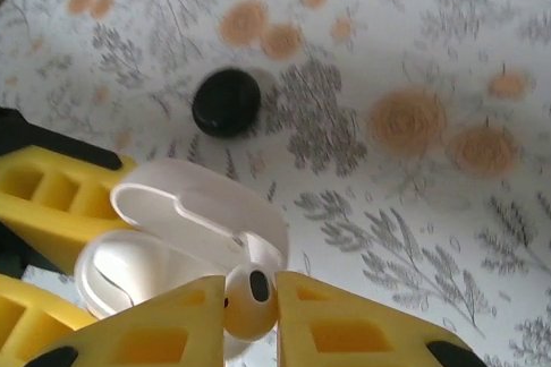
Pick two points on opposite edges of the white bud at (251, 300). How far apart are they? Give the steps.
True size ≈ 1.4 cm
Edges: (251, 264), (251, 340)
Size in pixels = 340 - 264 = 76 px
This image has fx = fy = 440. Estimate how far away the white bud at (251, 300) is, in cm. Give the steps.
Depth = focal length × true size / size in pixels = 440 × 1.4 / 76 = 8.1 cm
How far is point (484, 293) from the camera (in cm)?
19.8
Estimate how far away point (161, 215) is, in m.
0.10
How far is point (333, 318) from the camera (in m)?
0.07
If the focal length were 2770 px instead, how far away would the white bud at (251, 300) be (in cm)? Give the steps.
Depth = focal length × true size / size in pixels = 2770 × 1.4 / 76 = 51.0 cm
